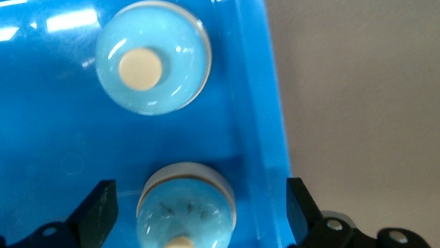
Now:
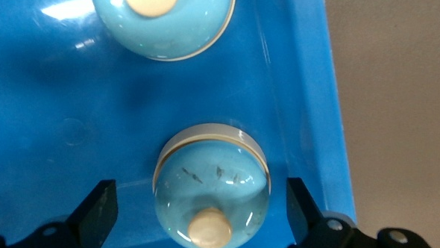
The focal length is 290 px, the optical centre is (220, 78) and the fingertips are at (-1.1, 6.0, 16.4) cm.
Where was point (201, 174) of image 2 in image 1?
[175, 208]
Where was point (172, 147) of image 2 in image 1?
[154, 182]
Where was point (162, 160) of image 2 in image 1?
[145, 192]
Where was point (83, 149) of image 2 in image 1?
[80, 179]
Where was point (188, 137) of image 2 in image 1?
[168, 174]
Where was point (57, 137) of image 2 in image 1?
[58, 167]
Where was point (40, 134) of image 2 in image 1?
[44, 163]
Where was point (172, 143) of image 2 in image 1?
[155, 178]
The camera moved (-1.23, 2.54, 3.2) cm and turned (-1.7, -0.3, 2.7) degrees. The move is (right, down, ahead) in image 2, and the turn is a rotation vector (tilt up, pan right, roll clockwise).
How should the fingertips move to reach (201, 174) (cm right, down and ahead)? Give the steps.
Match in image 1: (175, 208)
Lens distortion: small
With the camera's turn undone = (175, 208) rotated by (1.7, 0.3, -2.7) degrees = (183, 200)
Parallax in y = 200 - 174 = 26 px
Pixels from centre = 200 - 78 = 122 px
Depth = (focal length * move down - pixels from centre * move ahead) / parallax = (290 * 2.54 - 122 * 3.2) / 26 = (736.6 - 390.4) / 26 = 346.2 / 26 = 13.3 cm
Right of the camera = (x - centre x) * depth / focal length = (201 - 220) * 13.3 / 290 = -0.9 cm
Down from the camera = (y - centre y) * depth / focal length = (174 - 78) * 13.3 / 290 = 4.4 cm
From the fingertips = (right, down, depth) - fingertips = (-0.9, 4.4, 13.3) - (-1.1, 6.0, 16.4) = (0.2, -1.6, -3.1) cm
Between the fingers? no
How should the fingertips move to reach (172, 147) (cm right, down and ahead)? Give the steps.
Match in image 1: (154, 182)
Lens distortion: small
With the camera's turn undone = (154, 182) rotated by (1.7, 0.3, -2.7) degrees = (161, 175)
Parallax in y = 175 - 147 = 28 px
Pixels from centre = 175 - 78 = 97 px
Depth = (focal length * move down - pixels from centre * move ahead) / parallax = (290 * 2.54 - 97 * 3.2) / 28 = (736.6 - 310.4) / 28 = 426.2 / 28 = 15.2 cm
Right of the camera = (x - centre x) * depth / focal length = (172 - 220) * 15.2 / 290 = -2.5 cm
Down from the camera = (y - centre y) * depth / focal length = (147 - 78) * 15.2 / 290 = 3.6 cm
From the fingertips = (right, down, depth) - fingertips = (-2.5, 3.6, 15.2) - (-1.1, 6.0, 16.4) = (-1.4, -2.4, -1.2) cm
Between the fingers? no
